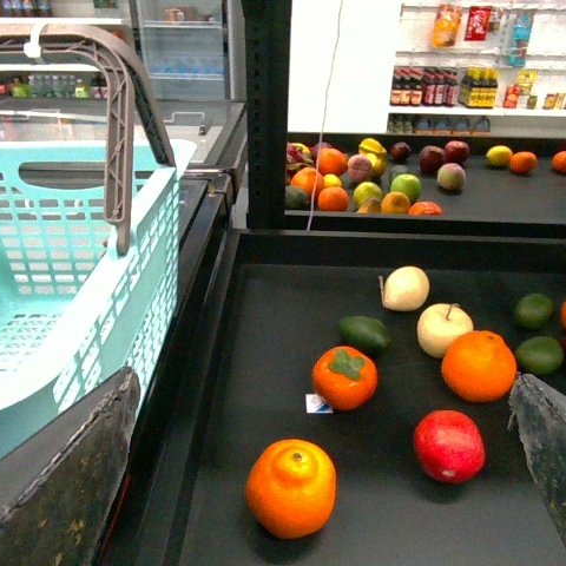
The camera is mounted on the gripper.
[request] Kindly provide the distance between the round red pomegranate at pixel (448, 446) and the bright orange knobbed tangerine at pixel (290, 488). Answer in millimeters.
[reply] 188 millimeters.
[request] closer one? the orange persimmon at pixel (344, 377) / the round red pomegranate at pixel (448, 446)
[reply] The round red pomegranate.
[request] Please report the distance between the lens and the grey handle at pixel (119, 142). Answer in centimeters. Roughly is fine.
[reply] 26 centimeters.
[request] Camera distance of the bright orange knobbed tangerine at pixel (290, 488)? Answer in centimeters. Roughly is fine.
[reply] 45 centimeters.
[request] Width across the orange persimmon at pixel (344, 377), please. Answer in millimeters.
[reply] 83 millimeters.
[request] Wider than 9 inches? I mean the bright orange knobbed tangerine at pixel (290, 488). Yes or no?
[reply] No.
